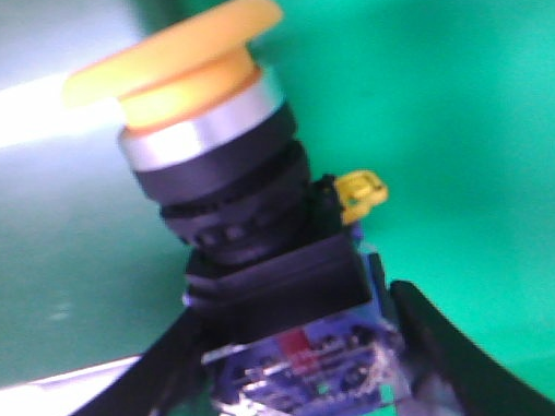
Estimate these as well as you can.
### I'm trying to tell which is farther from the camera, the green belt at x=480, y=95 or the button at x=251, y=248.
The green belt, it's more distant.

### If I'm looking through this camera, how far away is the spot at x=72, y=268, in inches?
Roughly 5.9 in from the viewpoint.

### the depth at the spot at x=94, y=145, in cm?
Roughly 13.8 cm.

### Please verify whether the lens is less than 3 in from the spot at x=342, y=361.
nope

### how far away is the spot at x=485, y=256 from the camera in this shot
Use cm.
The depth is 20.5 cm.

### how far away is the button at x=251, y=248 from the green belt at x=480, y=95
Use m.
The distance is about 0.129 m.

